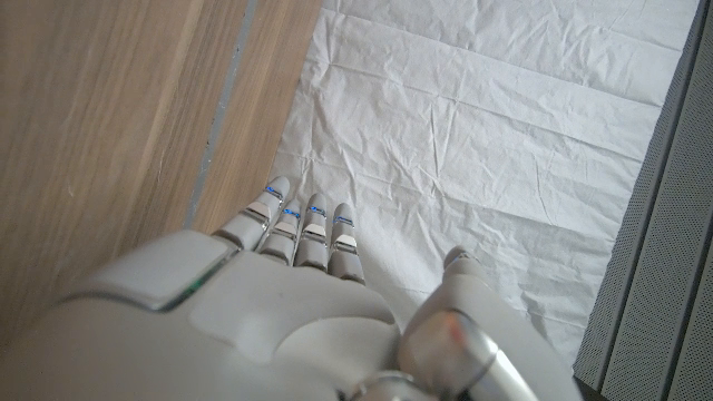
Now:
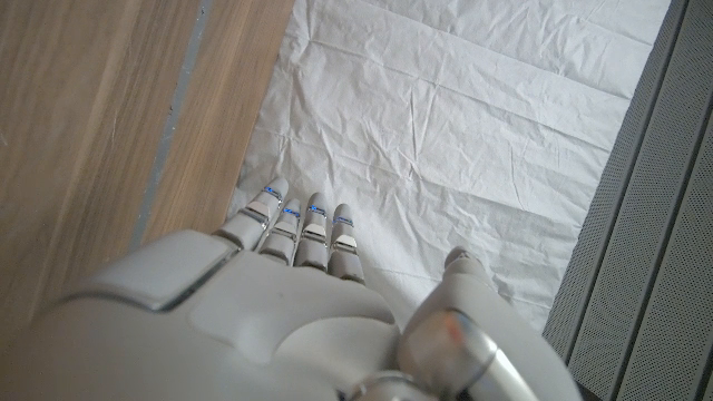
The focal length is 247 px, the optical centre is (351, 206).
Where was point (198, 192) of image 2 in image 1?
[228, 218]
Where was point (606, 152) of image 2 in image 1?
[638, 162]
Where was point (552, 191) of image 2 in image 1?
[581, 204]
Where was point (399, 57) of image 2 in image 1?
[418, 76]
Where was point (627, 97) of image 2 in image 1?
[657, 105]
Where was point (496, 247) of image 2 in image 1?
[523, 264]
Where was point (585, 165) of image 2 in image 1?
[615, 176]
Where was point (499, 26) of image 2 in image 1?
[518, 40]
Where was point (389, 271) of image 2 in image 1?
[413, 290]
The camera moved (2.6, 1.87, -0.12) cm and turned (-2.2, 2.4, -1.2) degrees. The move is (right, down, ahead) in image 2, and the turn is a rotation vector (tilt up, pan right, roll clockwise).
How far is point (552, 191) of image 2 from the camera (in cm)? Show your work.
Match in image 1: (581, 204)
Lens distortion: small
Corrected for the turn = (581, 204) rotated by (2.2, -2.4, 1.2) degrees = (563, 199)
Shift in x = 563 - 552 = 11 px
Pixels from centre = 563 - 351 = 212 px
Depth = (focal length · move right - pixels from centre · move ahead) / shift = (247 · 2.6 - 212 · (-0.12)) / 11 = (642.2 - (-25.44)) / 11 = 667.64 / 11 = 60.7 cm
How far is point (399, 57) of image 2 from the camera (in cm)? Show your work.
Match in image 1: (418, 76)
Lens distortion: small, but non-square pixels can throw off triangulation
Depth ≈ 54.7 cm
